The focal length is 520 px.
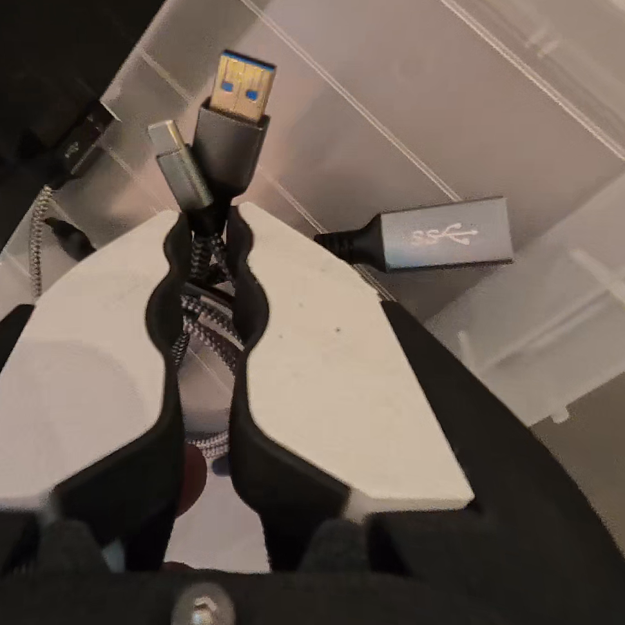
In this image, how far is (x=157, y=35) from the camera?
0.515 ft

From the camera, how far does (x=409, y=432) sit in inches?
3.04

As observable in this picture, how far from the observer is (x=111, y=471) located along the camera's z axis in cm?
6.4

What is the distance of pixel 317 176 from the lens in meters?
0.164

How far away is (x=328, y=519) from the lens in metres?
0.069

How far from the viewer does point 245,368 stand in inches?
3.20

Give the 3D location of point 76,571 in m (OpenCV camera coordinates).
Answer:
(-0.025, 0.027, 0.053)

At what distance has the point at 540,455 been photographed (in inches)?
3.06

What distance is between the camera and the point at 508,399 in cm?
12.4

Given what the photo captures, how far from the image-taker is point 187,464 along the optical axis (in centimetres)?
18.5
